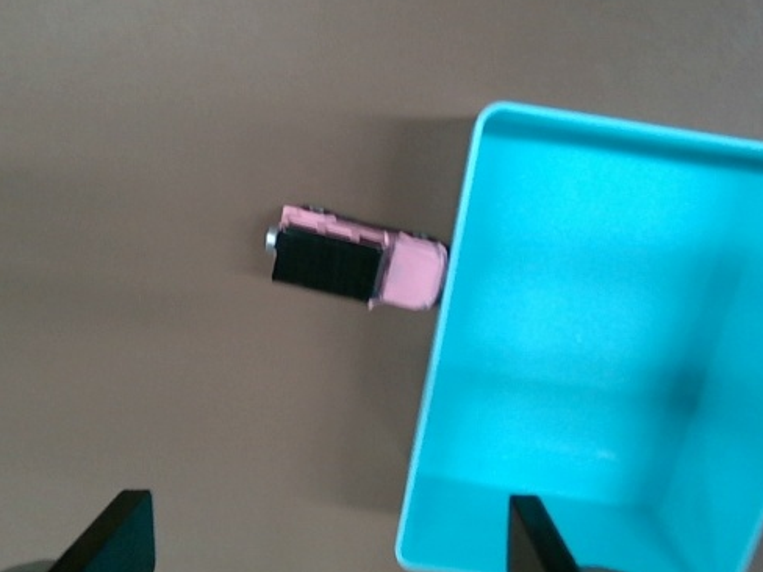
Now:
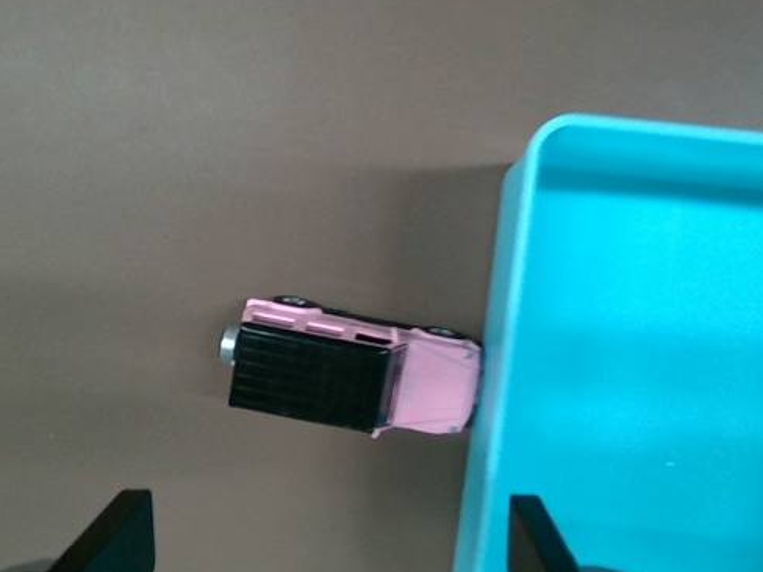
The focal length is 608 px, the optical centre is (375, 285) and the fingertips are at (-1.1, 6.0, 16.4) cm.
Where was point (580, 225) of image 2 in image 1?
[519, 169]
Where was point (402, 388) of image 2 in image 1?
[390, 275]
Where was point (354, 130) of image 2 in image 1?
[363, 85]
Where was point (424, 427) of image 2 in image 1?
[404, 302]
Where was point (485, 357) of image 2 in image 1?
[449, 255]
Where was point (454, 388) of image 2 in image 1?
[426, 276]
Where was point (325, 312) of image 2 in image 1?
[338, 218]
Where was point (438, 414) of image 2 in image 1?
[415, 294]
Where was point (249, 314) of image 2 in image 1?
[286, 219]
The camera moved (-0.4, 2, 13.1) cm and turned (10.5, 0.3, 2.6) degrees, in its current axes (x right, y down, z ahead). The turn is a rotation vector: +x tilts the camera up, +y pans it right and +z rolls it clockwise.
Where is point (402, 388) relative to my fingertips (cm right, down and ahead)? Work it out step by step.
Match in image 1: (390, 275)
Lens distortion: small, but the shift is too small to rely on once the turn is undone
Depth by eye ~ 29.8 cm
Right of the camera = (x - centre x) * depth / focal length = (402 - 375) * 29.8 / 608 = 1.3 cm
Down from the camera = (y - centre y) * depth / focal length = (388 - 285) * 29.8 / 608 = 5.0 cm
From the fingertips = (right, down, depth) - fingertips = (1.3, 5.0, 29.8) - (-1.1, 6.0, 16.4) = (2.4, -1.0, 13.4) cm
Would the fingertips close on that exact spot? no
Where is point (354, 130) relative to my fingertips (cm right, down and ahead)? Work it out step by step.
Match in image 1: (363, 85)
Lens distortion: small
Without the rotation = (363, 85) rotated by (-10.5, -0.3, -2.6) degrees = (354, 203)
Parallax in y = 203 - 130 = 73 px
Pixels from centre = 203 - 285 = -82 px
Depth = (focal length * move down - pixels from centre * move ahead) / parallax = (608 * 2 - (-82) * 13.1) / 73 = (1216 - (-1074.2)) / 73 = 2290.2 / 73 = 31.4 cm
Right of the camera = (x - centre x) * depth / focal length = (354 - 375) * 31.4 / 608 = -1.1 cm
Down from the camera = (y - centre y) * depth / focal length = (130 - 285) * 31.4 / 608 = -8.0 cm
From the fingertips = (right, down, depth) - fingertips = (-1.1, -8.0, 31.4) - (-1.1, 6.0, 16.4) = (0.0, -14.0, 15.0) cm
Would the fingertips close on that exact spot? no
